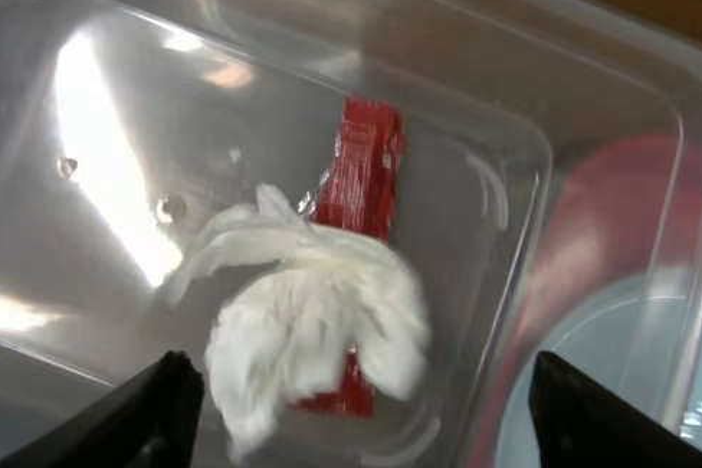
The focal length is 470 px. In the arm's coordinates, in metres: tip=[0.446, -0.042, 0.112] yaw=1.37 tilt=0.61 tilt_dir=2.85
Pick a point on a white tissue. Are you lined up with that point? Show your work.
White tissue: at (338, 300)
Where the gripper would land if lowered straight down: (348, 328)
Error right in the picture ≈ -0.004 m
Error up in the picture ≈ 0.010 m
Picture right, in the arm's axes = (cos(yaw), sin(yaw)) = (cos(1.37), sin(1.37)) = (0.199, 0.980)
Picture up, in the arm's axes = (-sin(yaw), cos(yaw)) = (-0.980, 0.199)
Move = error right × picture right + error up × picture up = -0.004 × (0.199, 0.980) + 0.010 × (-0.980, 0.199) = (-0.011, -0.002) m
Target = tip + move = (0.446, -0.042) + (-0.011, -0.002) = (0.435, -0.044) m
Distance to move = √((-0.011)² + (-0.002)²) = 0.011 m
Lined up (within 0.02 m)? 0.011 < 0.02, so yes
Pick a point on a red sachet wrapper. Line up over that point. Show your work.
Red sachet wrapper: at (354, 208)
Where the gripper would land if lowered straight down: (348, 328)
Error right in the picture ≈ 0.001 m
Error up in the picture ≈ 0.048 m
Picture right, in the arm's axes = (cos(yaw), sin(yaw)) = (cos(1.37), sin(1.37)) = (0.199, 0.980)
Picture up, in the arm's axes = (-sin(yaw), cos(yaw)) = (-0.980, 0.199)
Move = error right × picture right + error up × picture up = 0.001 × (0.199, 0.980) + 0.048 × (-0.980, 0.199) = (-0.047, 0.011) m
Target = tip + move = (0.446, -0.042) + (-0.047, 0.011) = (0.399, -0.031) m
Distance to move = √((-0.047)² + 0.011²) = 0.048 m
Lined up to begin with (within 0.02 m)? 0.048 ≥ 0.02, so no
